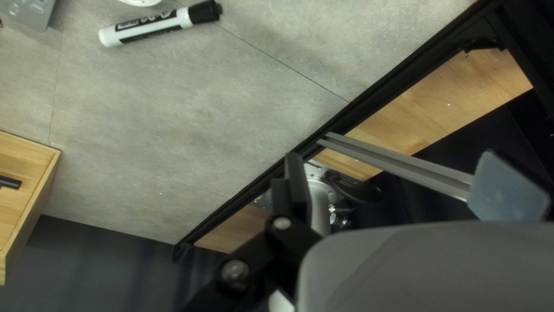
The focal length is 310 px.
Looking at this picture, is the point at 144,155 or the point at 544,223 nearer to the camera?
the point at 544,223

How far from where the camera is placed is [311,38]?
0.983 feet

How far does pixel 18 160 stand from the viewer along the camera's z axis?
44.0 centimetres

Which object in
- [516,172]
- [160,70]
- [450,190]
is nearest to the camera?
[516,172]

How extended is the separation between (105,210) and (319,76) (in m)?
0.556

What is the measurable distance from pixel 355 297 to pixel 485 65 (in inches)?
13.62

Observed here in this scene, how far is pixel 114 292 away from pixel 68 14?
64.1 cm

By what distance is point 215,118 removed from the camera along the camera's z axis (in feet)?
1.319

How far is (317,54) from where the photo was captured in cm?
31.4

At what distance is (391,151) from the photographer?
33.1 centimetres

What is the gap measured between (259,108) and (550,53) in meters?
0.269

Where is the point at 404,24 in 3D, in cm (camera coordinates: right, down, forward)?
(11.8, -12.1, 28.2)

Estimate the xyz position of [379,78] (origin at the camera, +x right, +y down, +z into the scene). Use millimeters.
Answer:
(112, -86, 333)

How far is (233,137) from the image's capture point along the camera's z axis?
43.4 cm

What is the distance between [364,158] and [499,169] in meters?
0.217

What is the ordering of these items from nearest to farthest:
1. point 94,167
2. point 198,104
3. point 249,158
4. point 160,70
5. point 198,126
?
point 160,70 < point 198,104 < point 198,126 < point 249,158 < point 94,167

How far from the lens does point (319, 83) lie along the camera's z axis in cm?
34.4

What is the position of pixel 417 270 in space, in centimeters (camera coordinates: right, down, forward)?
(3.2, 2.5, 7.0)

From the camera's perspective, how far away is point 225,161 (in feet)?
1.589

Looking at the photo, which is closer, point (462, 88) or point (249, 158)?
point (462, 88)

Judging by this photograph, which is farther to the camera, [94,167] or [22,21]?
[94,167]

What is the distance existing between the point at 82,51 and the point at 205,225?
1.403 feet

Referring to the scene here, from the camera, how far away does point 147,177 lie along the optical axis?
1.754 ft
